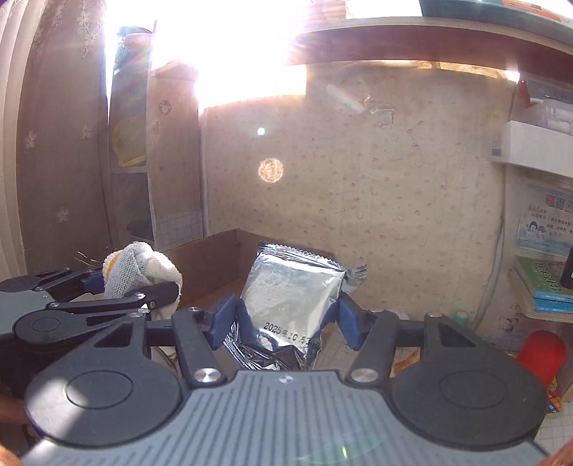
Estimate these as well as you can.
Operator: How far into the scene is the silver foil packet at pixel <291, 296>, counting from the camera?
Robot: 12.9 cm
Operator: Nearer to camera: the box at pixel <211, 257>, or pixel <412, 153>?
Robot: Pixel <412, 153>
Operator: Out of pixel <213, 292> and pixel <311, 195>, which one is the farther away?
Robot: Pixel <213, 292>
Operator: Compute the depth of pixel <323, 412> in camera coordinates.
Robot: 4.4 cm
